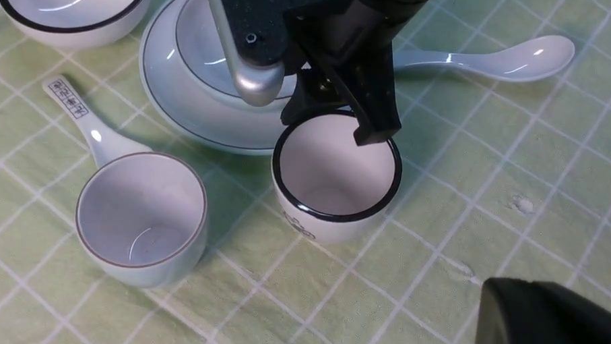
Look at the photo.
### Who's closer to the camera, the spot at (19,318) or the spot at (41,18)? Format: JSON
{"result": "spot at (19,318)"}

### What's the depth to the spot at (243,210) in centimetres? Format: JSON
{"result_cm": 42.5}

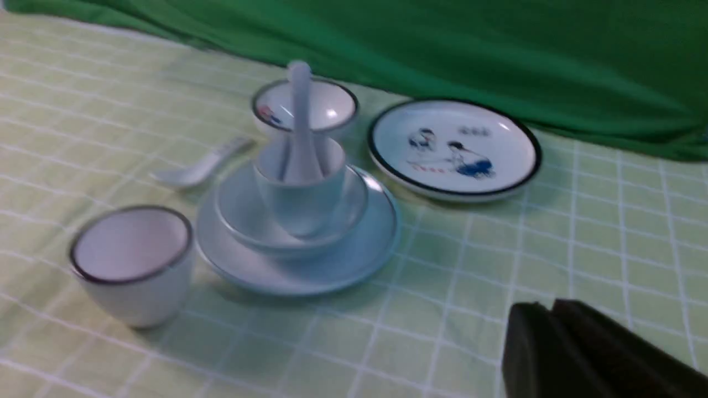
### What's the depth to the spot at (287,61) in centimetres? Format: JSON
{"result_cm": 69.2}

